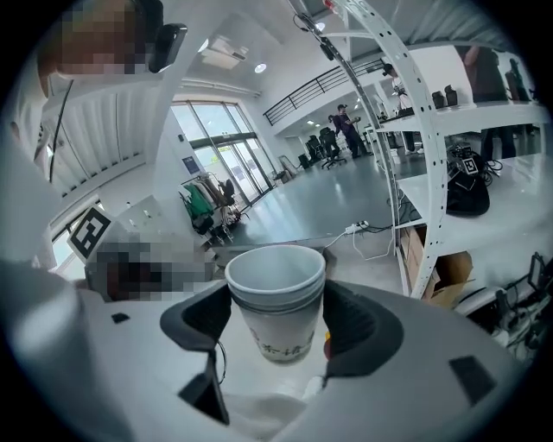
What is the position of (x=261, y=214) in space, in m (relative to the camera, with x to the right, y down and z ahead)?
(-0.327, -0.093, 2.961)

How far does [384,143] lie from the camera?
1.874 ft

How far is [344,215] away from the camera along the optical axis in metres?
1.314

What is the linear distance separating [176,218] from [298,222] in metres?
2.415

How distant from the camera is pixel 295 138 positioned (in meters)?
7.318

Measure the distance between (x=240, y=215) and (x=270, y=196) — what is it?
4.675ft

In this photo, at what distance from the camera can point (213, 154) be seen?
11.972ft

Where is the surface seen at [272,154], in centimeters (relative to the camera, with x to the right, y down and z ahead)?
(-13.8, -288.0, 555.5)

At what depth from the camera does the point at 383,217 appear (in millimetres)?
961

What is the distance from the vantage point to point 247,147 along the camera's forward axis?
4.794 m

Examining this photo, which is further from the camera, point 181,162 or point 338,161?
point 338,161

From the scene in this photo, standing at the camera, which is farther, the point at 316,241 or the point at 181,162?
the point at 181,162

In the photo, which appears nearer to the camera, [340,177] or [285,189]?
[340,177]

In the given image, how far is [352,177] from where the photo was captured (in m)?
2.153

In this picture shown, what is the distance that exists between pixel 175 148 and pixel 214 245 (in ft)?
8.249

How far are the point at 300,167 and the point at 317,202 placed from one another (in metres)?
5.635

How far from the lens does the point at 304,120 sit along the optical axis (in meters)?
5.347

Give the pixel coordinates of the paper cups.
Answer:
[277, 297]
